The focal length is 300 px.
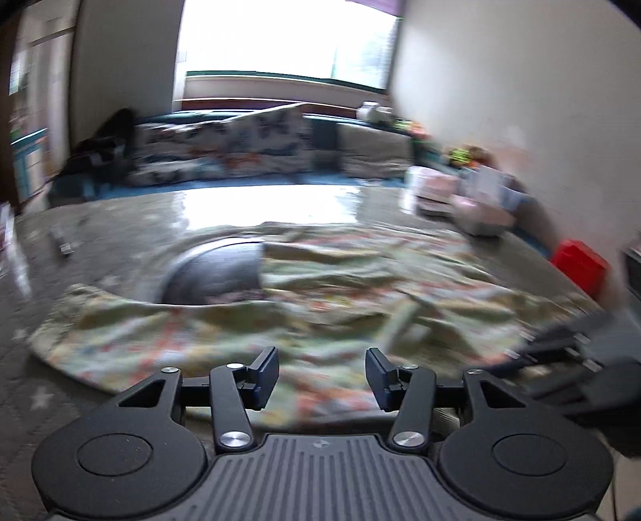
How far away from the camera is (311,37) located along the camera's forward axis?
7.032 feet

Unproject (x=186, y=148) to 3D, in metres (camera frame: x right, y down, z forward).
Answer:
(-0.823, -0.806, 1.536)

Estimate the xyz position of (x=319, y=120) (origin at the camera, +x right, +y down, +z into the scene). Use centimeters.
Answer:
(-2.4, -114.6, 190.2)

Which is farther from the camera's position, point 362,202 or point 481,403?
point 362,202

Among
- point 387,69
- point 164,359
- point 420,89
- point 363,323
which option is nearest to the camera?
point 164,359

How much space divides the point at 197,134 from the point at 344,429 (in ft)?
6.08

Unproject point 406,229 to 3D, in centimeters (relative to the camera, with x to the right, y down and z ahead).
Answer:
(14.8, -9.3, 50.4)

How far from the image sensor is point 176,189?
4.387 feet

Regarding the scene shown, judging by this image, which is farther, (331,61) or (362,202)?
(331,61)

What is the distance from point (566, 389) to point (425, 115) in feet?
9.36

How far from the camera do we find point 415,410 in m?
0.07

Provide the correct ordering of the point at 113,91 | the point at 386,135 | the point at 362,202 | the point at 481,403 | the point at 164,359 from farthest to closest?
1. the point at 386,135
2. the point at 113,91
3. the point at 362,202
4. the point at 164,359
5. the point at 481,403

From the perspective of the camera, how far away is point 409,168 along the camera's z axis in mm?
2051

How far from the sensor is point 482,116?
177.9 cm

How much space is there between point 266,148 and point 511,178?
1.60m

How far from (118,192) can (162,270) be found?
136.0cm

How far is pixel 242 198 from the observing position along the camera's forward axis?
0.52 metres

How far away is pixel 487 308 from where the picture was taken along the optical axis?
32.6cm

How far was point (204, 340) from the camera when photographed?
24.2 cm

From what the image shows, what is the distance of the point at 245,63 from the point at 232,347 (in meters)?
2.85

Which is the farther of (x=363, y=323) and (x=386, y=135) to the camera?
(x=386, y=135)

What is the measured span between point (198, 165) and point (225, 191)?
120.6 cm

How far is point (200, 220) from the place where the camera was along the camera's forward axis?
1.398 ft
